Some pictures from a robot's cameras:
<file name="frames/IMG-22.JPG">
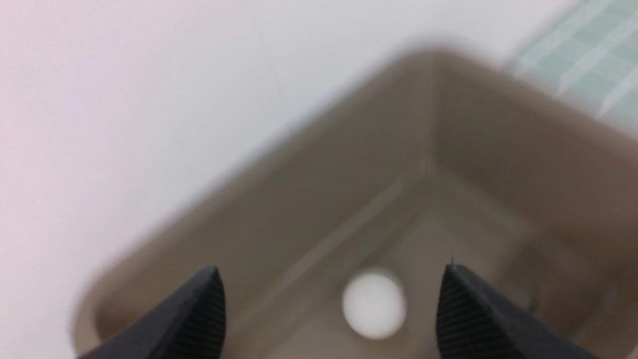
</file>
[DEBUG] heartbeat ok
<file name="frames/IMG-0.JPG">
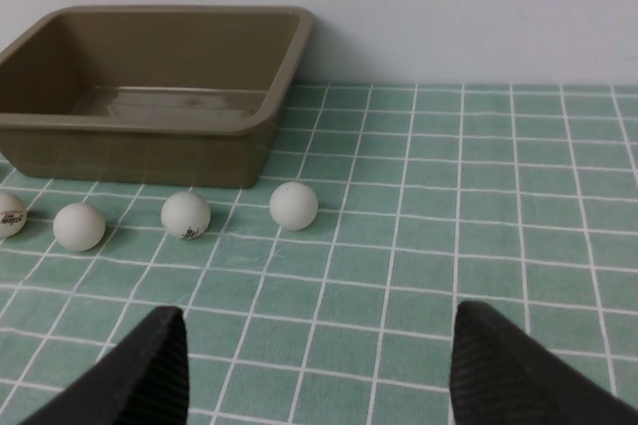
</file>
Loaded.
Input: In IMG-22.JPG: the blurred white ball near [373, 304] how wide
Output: I'd put it at 42 mm.
